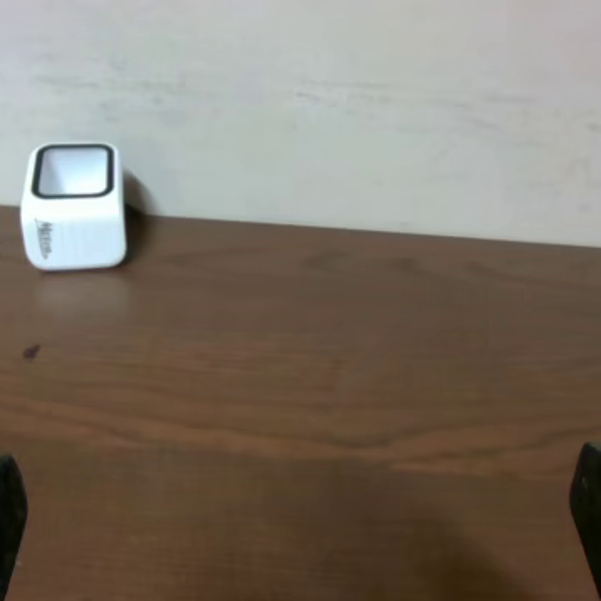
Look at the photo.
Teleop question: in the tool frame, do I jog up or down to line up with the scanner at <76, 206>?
Down.
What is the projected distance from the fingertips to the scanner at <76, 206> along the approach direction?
39.4 cm.
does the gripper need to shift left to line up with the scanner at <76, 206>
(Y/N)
Y.
